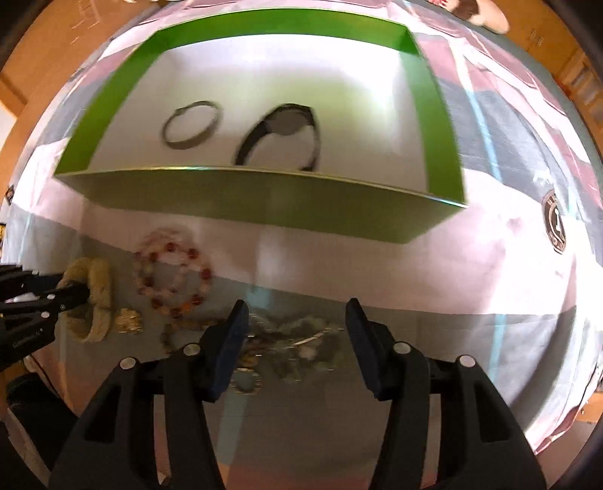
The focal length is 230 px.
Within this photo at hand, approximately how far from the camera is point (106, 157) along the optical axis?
17.8cm

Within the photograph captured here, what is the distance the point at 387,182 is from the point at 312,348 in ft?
0.426

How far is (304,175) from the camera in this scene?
0.086 m

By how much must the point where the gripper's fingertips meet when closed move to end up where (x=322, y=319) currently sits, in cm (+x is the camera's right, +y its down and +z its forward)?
(1.4, 1.0, 1.4)

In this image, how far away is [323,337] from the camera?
141mm

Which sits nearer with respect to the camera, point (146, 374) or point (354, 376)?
point (146, 374)

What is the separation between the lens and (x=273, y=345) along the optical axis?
139 mm

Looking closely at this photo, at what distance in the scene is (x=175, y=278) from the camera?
15.0cm

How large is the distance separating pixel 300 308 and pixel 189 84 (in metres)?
0.261

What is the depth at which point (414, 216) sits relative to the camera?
10.3 cm

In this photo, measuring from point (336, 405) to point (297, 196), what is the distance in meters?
0.136

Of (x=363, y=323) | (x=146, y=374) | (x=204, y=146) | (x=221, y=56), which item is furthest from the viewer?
(x=221, y=56)

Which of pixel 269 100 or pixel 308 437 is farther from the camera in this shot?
pixel 269 100

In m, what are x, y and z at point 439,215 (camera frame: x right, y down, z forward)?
(0.068, -0.015, 0.096)

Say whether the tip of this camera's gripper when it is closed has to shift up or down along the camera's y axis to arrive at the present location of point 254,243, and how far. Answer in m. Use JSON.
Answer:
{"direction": "up", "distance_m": 0.038}

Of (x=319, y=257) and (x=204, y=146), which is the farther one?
(x=204, y=146)

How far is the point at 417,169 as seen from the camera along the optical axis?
163mm

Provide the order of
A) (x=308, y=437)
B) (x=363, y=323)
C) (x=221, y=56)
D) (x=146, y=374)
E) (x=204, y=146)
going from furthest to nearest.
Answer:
(x=221, y=56) → (x=204, y=146) → (x=308, y=437) → (x=363, y=323) → (x=146, y=374)

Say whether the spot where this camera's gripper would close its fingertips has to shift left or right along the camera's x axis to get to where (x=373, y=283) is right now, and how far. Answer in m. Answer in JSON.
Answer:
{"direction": "right", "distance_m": 0.049}

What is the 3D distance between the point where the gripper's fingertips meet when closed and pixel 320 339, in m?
0.029

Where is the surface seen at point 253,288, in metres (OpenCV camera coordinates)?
(-0.029, 0.027, 0.148)

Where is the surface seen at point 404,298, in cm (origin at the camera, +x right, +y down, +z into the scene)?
(7.3, 3.6, 14.5)

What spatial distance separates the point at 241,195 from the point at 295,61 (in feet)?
0.653

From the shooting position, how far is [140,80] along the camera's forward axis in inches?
6.23

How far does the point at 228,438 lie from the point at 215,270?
0.130 metres

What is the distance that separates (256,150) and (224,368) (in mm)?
154

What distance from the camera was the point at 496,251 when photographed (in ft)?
0.489
